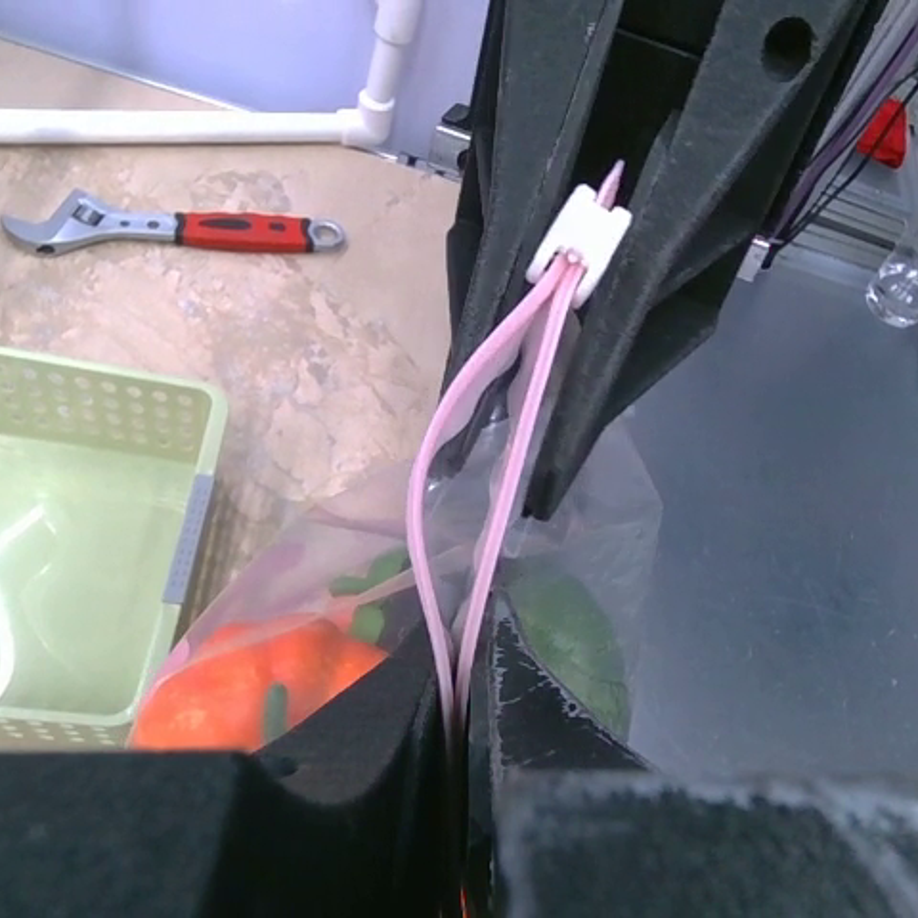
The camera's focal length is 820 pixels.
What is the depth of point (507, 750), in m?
0.077
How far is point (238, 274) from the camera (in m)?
0.662
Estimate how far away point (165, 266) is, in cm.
64.5
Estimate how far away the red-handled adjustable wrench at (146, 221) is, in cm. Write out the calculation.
Real size ≈ 24.7 cm
Endpoints: (0, 223), (329, 220)
Apparent size = √((329 − 0)² + (223 − 220)²) = 329 px
Distance from the camera = focal length × real size ÷ apparent size = 820 × 24.7 ÷ 329 = 61.6 cm
